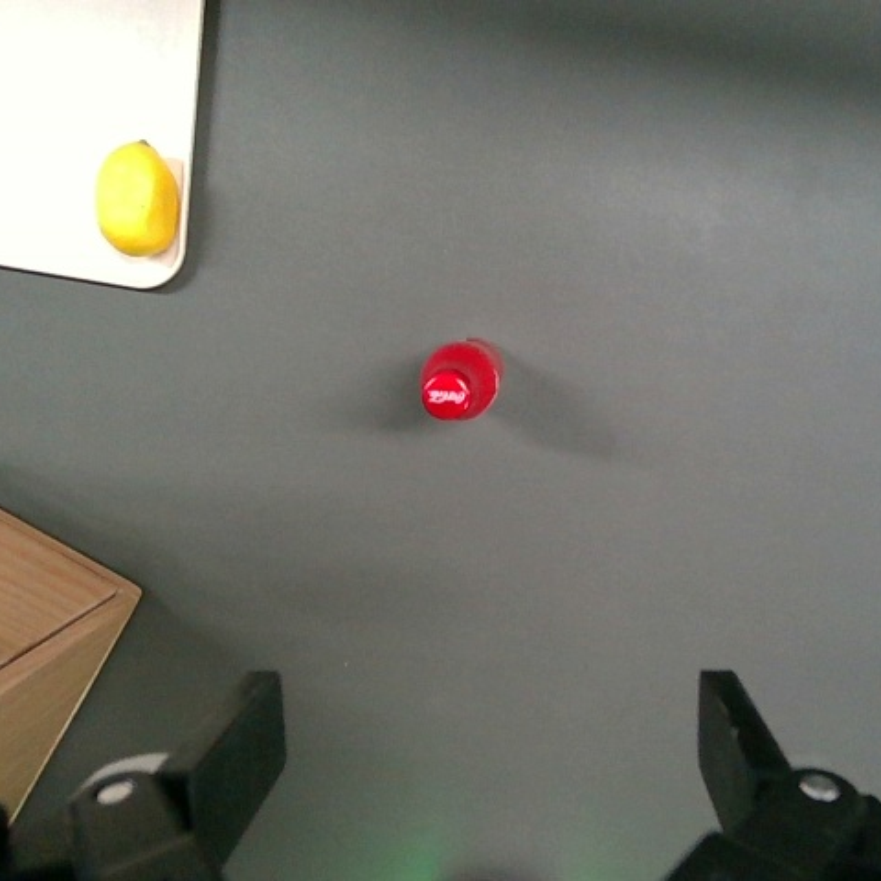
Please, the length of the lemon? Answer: 81 millimetres
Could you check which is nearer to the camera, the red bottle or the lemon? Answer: the red bottle
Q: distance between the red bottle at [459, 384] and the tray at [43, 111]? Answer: 425 millimetres
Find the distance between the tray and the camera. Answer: 537 millimetres
